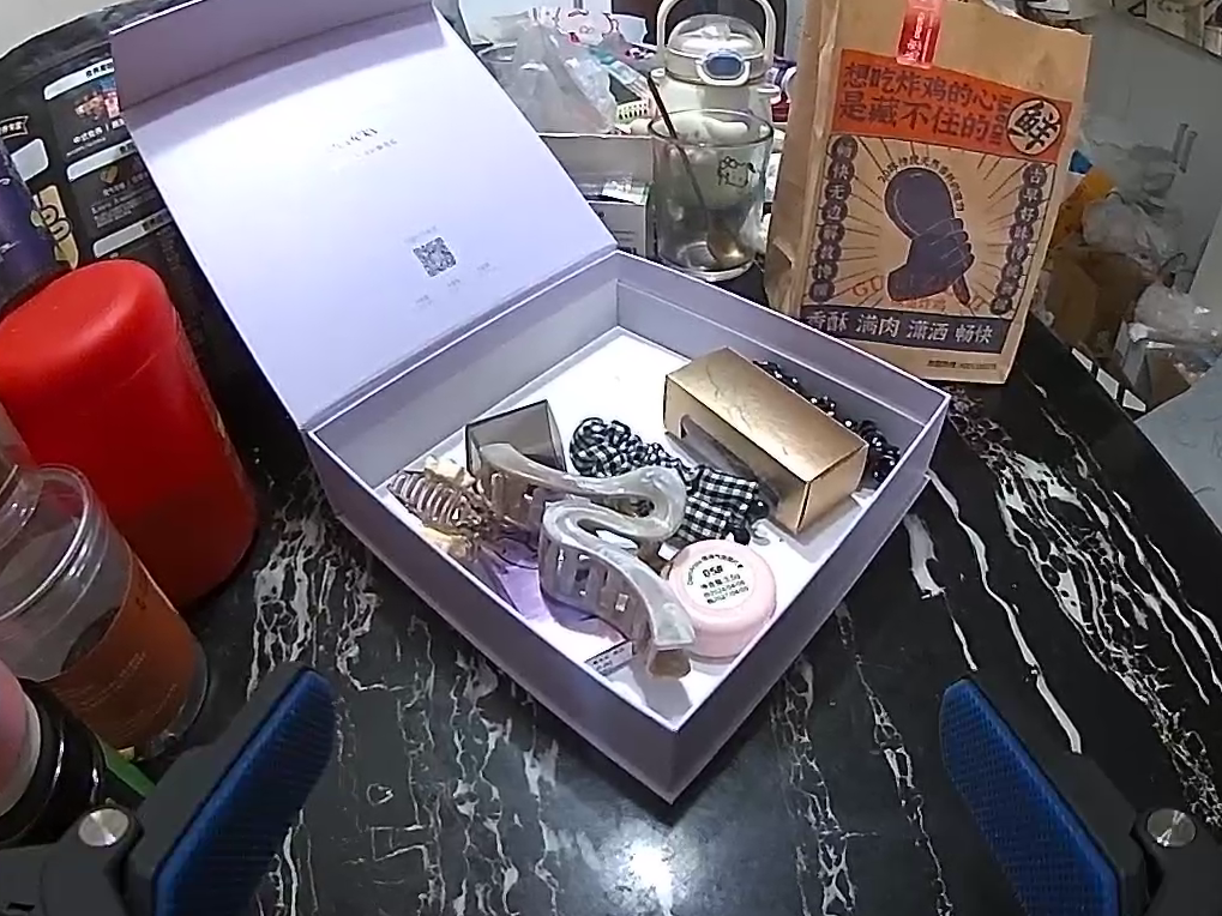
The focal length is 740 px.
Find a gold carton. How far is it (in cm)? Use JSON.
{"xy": [762, 438], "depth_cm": 34.1}
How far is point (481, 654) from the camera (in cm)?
30.5
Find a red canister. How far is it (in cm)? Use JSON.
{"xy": [120, 414], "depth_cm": 24.7}
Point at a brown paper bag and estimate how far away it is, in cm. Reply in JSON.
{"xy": [923, 186], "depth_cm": 35.5}
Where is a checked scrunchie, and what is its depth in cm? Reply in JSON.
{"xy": [624, 444], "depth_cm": 35.8}
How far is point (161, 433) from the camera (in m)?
0.268
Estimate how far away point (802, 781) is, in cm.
26.1
